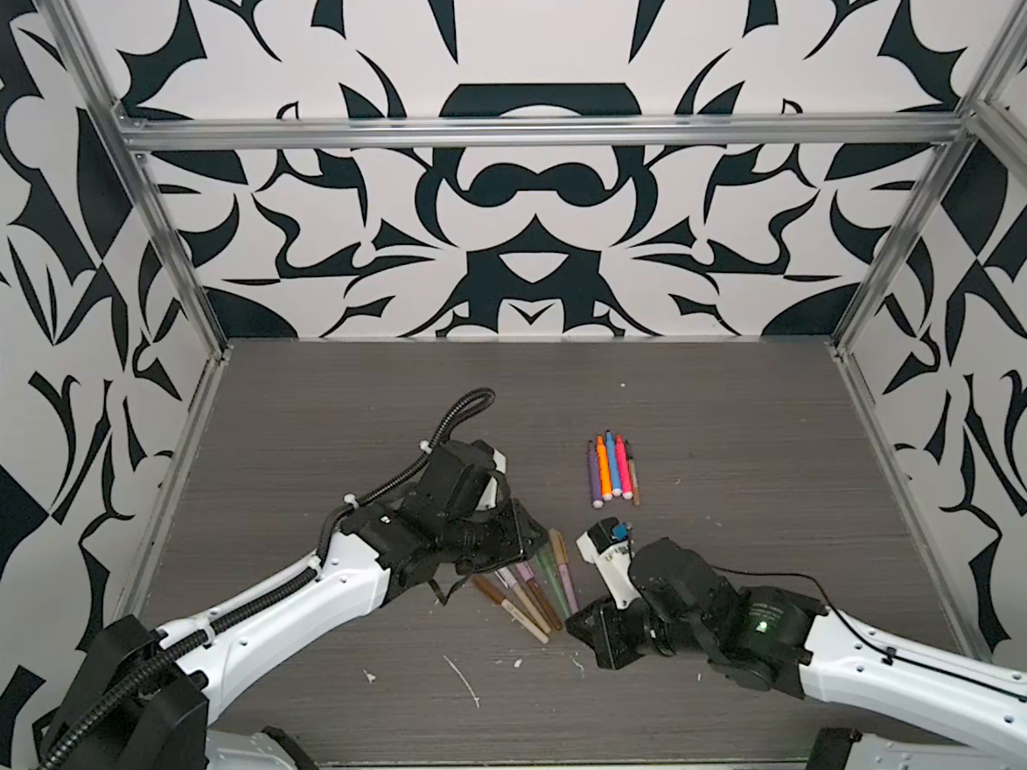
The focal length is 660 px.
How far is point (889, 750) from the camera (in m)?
0.626
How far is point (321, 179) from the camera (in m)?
1.015
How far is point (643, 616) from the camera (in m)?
0.668
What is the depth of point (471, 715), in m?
0.825
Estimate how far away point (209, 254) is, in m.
1.134
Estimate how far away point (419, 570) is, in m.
0.605
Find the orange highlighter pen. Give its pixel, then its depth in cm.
(604, 478), 102.9 cm
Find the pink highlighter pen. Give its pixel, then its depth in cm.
(625, 491), 101.8 cm
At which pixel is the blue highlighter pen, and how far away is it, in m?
(616, 486), 1.019 m
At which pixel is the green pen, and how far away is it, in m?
(639, 454), 1.072 m
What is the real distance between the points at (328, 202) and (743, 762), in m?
0.970
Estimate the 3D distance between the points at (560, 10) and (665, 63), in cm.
15.9
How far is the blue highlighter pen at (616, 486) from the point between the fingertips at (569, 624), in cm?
29.4
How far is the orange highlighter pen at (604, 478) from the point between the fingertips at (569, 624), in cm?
30.3
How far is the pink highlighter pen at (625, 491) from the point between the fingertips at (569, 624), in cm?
29.5
